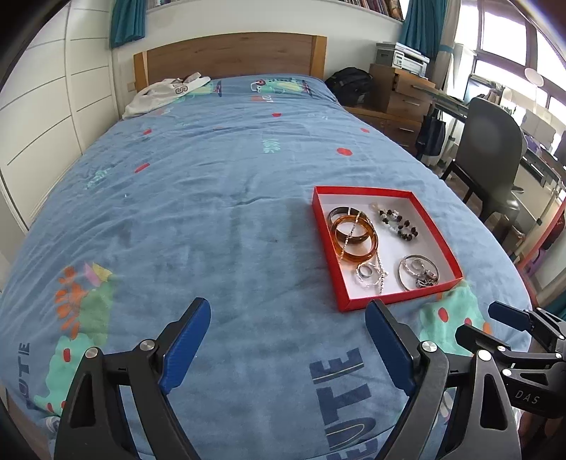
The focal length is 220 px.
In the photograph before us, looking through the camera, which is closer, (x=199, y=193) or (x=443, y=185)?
(x=199, y=193)

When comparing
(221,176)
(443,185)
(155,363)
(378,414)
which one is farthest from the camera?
(443,185)

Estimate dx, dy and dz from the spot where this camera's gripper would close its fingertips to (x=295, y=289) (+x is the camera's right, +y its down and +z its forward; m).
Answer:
(0.010, 0.024, 0.132)

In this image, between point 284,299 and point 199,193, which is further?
point 199,193

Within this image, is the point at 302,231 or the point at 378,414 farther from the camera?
the point at 302,231

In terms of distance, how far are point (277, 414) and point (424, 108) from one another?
2.134 meters

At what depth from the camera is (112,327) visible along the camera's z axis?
0.202m

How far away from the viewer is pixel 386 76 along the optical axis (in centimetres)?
122.2

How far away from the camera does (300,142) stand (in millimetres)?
574

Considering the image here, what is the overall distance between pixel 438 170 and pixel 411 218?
1752mm

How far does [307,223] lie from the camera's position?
0.336 metres

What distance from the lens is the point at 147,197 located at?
1.200 ft

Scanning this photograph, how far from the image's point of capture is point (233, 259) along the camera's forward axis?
11.35 inches

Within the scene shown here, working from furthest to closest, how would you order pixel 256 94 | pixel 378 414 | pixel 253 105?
pixel 256 94
pixel 253 105
pixel 378 414

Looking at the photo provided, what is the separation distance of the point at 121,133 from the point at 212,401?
112.2 cm

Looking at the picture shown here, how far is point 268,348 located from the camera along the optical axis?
21.4 centimetres

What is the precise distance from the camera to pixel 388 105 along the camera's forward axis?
53.00 inches

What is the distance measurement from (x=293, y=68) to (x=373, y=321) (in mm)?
1852

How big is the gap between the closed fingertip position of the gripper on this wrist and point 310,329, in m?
0.121

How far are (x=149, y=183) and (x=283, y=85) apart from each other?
113.2 centimetres

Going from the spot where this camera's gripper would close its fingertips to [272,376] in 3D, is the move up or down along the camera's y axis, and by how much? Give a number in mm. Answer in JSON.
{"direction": "down", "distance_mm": 105}

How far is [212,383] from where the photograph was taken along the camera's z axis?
0.182 m

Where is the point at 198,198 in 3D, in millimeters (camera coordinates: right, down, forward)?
(-161, -77, 366)

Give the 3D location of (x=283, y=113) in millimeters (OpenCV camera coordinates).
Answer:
(-17, -519, 777)

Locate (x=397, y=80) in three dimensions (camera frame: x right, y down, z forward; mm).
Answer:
(831, -1219, 1156)

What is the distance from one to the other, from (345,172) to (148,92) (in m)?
1.451

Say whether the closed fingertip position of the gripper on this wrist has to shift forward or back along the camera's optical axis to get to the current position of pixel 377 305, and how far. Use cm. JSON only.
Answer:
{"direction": "back", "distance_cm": 3.0}
